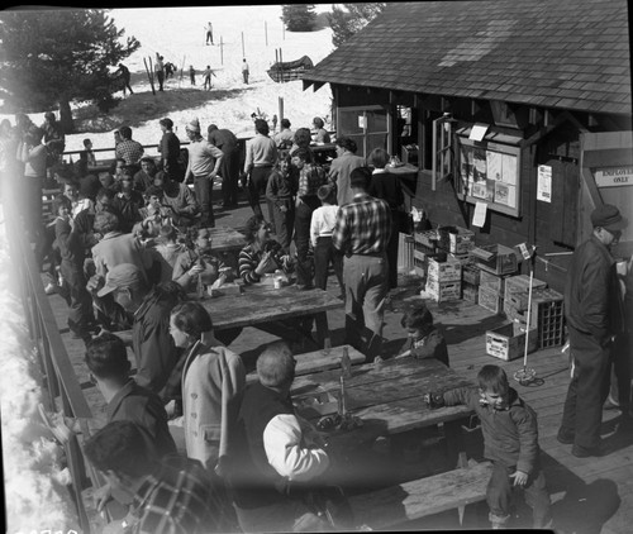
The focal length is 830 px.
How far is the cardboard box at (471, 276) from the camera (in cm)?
928.9
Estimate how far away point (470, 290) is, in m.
9.312
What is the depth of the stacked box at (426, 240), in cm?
1021.9
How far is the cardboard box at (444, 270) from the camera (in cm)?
935.2
